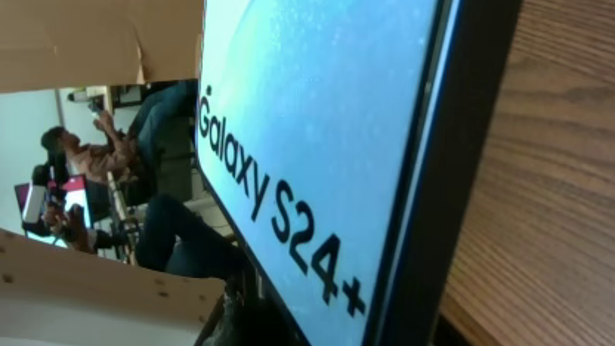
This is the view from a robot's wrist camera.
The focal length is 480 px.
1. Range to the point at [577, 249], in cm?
26.8 cm
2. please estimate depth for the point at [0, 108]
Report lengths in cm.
328.3 cm
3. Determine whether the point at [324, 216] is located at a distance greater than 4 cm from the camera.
yes
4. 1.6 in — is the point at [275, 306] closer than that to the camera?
no
